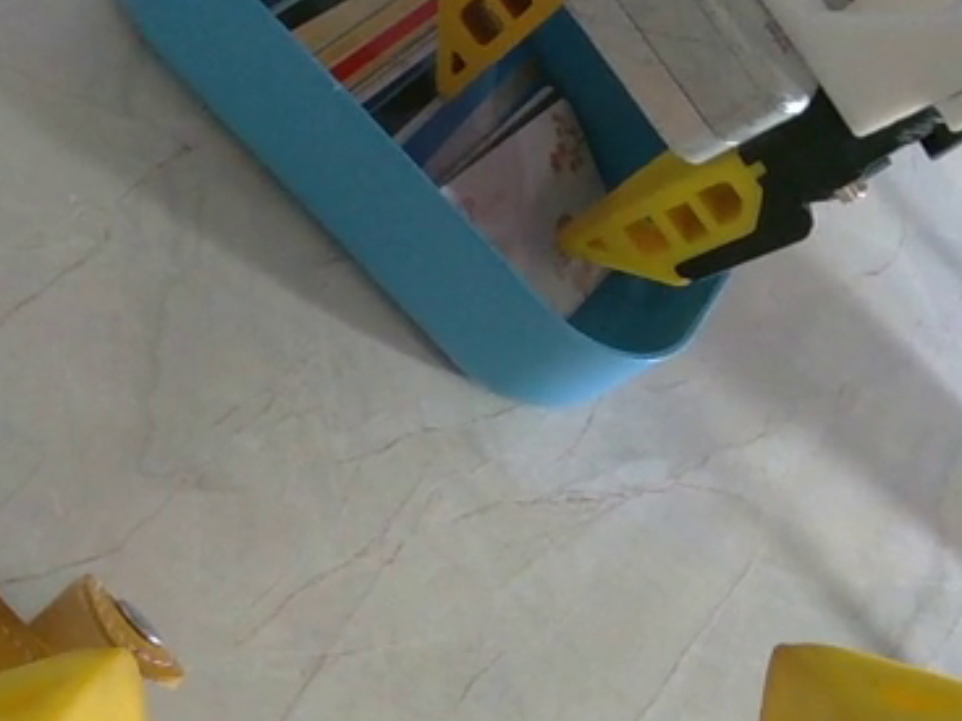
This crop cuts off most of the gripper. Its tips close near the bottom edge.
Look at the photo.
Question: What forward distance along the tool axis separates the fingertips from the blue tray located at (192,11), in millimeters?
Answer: 189 mm.

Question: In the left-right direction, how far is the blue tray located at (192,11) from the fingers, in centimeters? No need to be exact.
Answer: Left: 6 cm.

